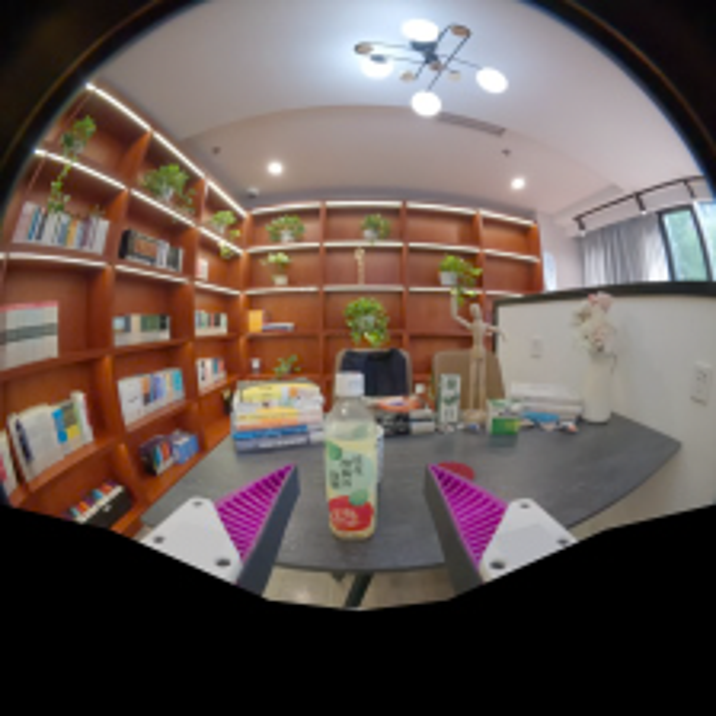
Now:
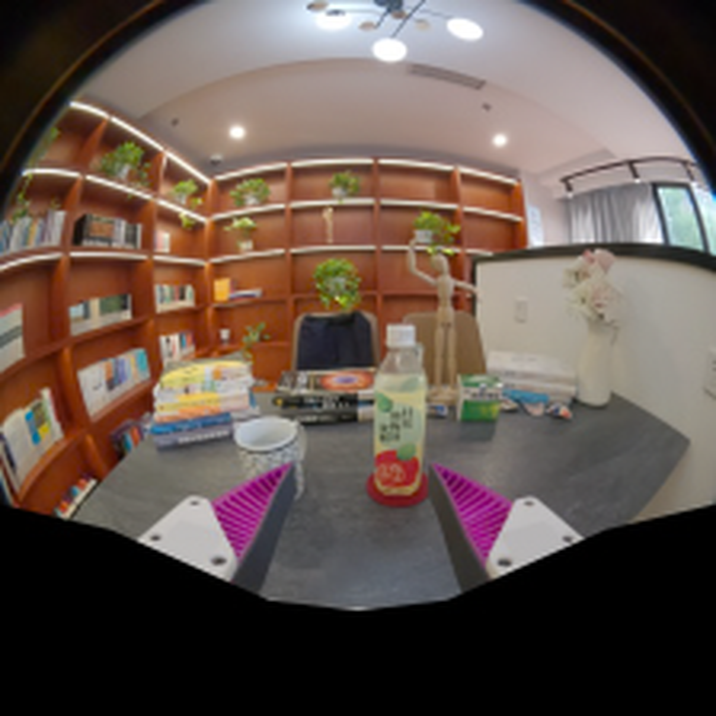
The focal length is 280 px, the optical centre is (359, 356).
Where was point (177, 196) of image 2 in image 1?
[216, 225]
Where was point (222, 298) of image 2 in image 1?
[255, 329]
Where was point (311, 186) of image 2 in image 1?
[344, 227]
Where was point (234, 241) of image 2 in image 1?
[269, 275]
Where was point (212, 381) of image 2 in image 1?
[289, 399]
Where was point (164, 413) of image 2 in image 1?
[245, 423]
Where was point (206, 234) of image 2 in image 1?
[241, 266]
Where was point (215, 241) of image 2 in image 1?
[250, 273]
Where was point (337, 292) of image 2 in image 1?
[366, 330]
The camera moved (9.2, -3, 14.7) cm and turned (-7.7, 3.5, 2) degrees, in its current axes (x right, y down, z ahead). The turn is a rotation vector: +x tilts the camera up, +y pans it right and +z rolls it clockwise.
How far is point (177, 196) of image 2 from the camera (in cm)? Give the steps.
Match in image 1: (216, 225)
Lens distortion: too large to triangulate
Depth ≈ 170.7 cm
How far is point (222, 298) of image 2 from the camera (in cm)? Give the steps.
Match in image 1: (255, 329)
Lens distortion: too large to triangulate
Depth ≈ 248.6 cm
